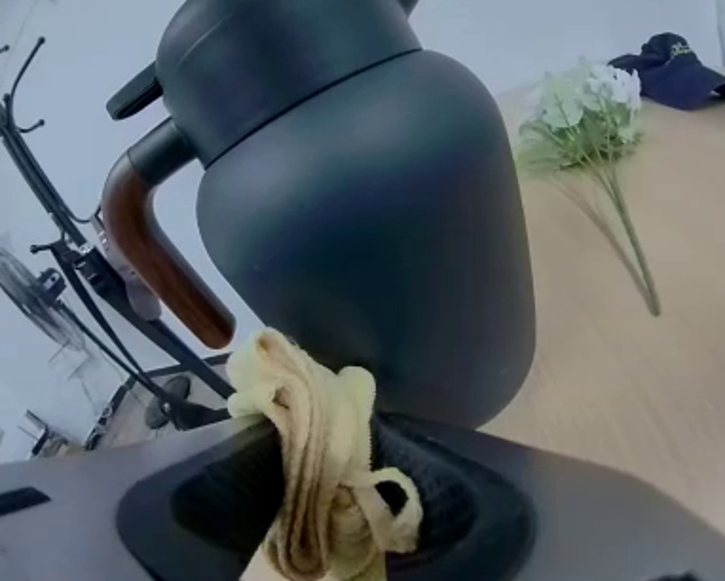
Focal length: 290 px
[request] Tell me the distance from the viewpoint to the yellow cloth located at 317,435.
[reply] 0.097 meters
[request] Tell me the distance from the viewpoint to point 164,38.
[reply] 0.058 meters
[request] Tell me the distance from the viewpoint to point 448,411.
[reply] 0.129 meters
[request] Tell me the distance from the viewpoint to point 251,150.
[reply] 0.069 meters
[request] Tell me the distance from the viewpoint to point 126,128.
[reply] 0.833 meters
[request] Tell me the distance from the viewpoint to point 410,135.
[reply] 0.067 meters
